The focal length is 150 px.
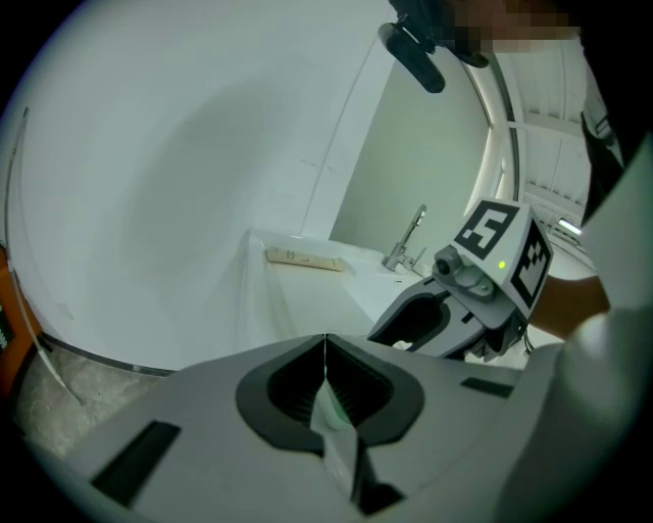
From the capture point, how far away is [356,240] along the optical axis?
2.523 ft

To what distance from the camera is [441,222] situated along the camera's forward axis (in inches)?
41.86

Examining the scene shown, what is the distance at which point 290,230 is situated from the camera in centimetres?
40.4

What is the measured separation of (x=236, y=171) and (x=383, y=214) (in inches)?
27.14

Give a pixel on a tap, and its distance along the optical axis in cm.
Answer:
[400, 246], 53.5 cm

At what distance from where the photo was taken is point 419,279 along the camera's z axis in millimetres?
609

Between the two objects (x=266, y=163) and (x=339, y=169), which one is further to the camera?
(x=339, y=169)

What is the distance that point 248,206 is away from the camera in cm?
33.3

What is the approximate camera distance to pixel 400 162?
0.654m

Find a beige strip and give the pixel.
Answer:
[305,258]

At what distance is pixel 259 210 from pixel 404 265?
19.69 inches

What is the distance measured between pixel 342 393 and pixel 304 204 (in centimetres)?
39.2

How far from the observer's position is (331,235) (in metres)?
0.692

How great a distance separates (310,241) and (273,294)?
21.7 centimetres

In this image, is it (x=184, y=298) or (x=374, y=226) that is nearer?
(x=184, y=298)

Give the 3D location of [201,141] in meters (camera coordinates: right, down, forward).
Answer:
(-0.261, -0.251, 0.223)

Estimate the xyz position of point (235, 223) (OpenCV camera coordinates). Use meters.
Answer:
(-0.217, -0.090, 0.335)

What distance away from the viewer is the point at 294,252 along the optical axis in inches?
14.09

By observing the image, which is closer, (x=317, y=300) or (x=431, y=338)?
(x=431, y=338)
